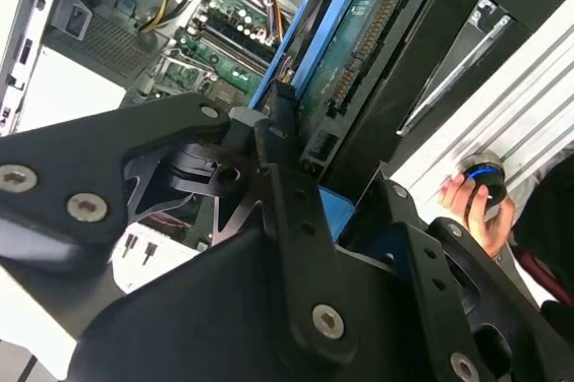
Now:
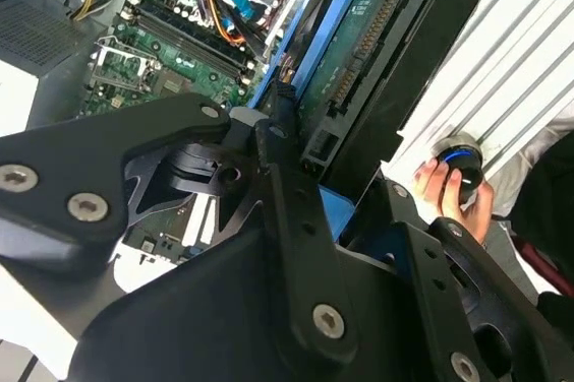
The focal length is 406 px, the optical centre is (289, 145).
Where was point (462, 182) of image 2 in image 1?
[487, 197]
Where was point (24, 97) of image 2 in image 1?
[109, 106]
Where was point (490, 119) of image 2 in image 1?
[513, 139]
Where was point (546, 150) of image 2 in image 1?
[552, 168]
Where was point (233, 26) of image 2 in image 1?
hidden
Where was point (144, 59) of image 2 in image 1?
[201, 70]
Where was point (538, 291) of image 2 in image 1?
[539, 298]
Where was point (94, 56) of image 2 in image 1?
[158, 66]
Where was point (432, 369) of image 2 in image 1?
on the gripper
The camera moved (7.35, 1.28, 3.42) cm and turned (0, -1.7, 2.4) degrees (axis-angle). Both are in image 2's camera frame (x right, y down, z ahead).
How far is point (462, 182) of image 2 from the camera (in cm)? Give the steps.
Match in image 1: (487, 197)
Lens distortion: small
With the camera's turn undone = (487, 197) rotated by (0, 1.7, -2.4) degrees = (504, 189)
Shift in x = 504 - 462 = 42 px
Pixels from centre = 504 - 289 = 215 px
Depth = (focal length * move right - pixels from centre * move ahead) / shift = (406 * 7.35 - 215 * 3.42) / 42 = (2984.1 - 735.3) / 42 = 2248.8 / 42 = 53.5 cm
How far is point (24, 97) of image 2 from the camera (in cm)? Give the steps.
Match in image 1: (109, 106)
Lens distortion: small
With the camera's turn undone = (109, 106) rotated by (0, 1.7, -2.4) degrees = (122, 114)
Shift in x = 122 - 24 = 98 px
Pixels from centre = 122 - 289 = -167 px
Depth = (focal length * move right - pixels from centre * move ahead) / shift = (406 * 7.35 - (-167) * 3.42) / 98 = (2984.1 - (-571.14)) / 98 = 3555.24 / 98 = 36.3 cm
